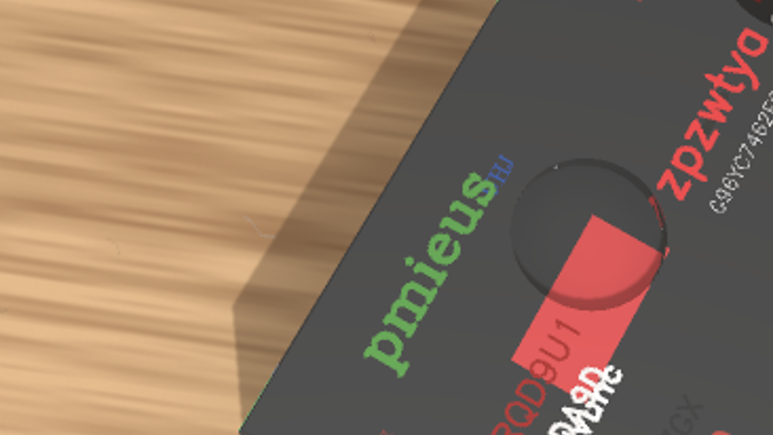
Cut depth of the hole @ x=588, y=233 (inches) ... 0.2
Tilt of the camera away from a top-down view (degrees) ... 15
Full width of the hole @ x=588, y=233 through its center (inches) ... 1.1
